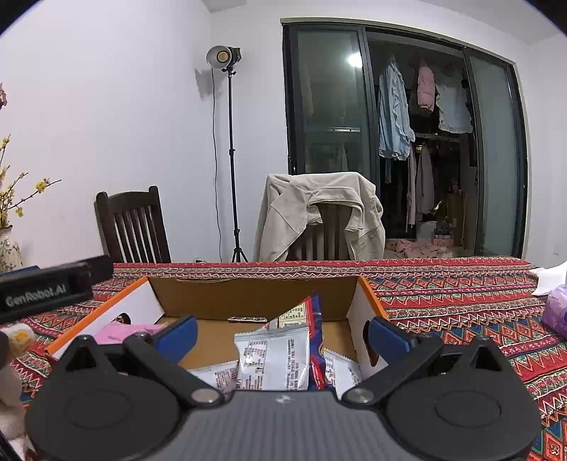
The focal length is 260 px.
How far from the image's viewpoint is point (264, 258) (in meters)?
1.15

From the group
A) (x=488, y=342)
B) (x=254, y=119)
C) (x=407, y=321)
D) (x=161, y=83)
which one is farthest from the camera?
(x=254, y=119)

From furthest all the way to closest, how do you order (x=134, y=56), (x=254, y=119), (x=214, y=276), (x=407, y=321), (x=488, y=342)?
(x=254, y=119) > (x=134, y=56) > (x=214, y=276) > (x=407, y=321) > (x=488, y=342)

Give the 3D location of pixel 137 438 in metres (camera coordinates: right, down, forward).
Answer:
(-0.029, 0.036, 0.036)

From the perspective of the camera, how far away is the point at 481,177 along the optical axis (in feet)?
5.73

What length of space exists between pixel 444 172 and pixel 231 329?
3.74m

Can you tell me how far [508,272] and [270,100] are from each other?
178.0 centimetres

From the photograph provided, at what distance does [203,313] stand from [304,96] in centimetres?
192.0

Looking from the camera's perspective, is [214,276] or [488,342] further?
[214,276]

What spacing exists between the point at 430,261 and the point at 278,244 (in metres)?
0.67

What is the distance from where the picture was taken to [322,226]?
3.795ft

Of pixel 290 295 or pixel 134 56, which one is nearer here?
pixel 290 295

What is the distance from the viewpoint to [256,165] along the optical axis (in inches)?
69.06

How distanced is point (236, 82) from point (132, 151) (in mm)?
1067

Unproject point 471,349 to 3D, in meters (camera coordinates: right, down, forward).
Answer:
(0.063, 0.031, 0.068)

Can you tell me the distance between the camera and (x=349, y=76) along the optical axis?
5.481 ft

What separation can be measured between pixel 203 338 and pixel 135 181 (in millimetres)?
926

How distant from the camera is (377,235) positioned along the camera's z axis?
110.2cm

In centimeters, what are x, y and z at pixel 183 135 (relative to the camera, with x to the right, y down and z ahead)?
(-58.3, -69.9, 134.1)

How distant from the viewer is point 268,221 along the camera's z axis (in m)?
1.14

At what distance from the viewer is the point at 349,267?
0.58 m

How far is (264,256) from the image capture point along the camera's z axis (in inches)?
45.26

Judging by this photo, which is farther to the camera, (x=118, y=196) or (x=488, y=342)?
(x=118, y=196)
